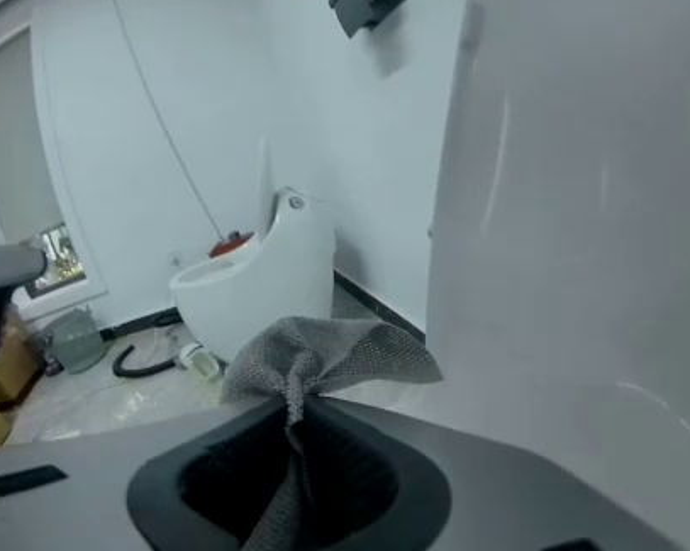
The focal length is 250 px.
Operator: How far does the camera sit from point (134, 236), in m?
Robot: 1.326 m
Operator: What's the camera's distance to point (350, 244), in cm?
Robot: 127.9 cm
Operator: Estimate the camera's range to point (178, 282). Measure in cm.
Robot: 84.6 cm
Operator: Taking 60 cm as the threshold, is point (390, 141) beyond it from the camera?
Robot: yes
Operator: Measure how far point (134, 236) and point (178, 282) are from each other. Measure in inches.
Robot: 36.3 in
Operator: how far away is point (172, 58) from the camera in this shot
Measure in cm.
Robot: 111.0 cm
